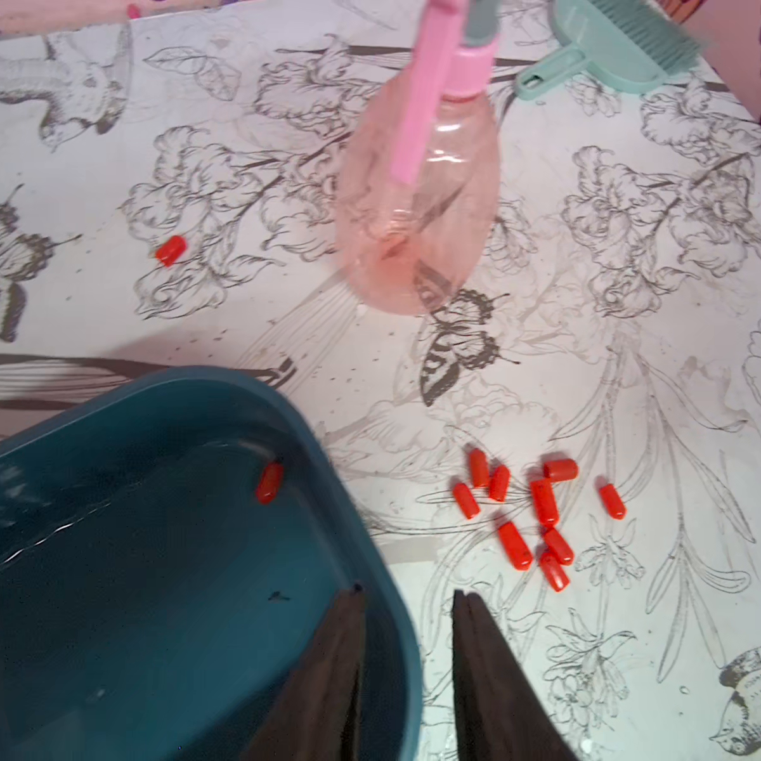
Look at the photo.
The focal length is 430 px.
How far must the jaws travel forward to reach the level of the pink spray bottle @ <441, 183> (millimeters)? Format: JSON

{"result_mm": 128}

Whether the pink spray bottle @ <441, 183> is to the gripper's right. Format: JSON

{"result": true}

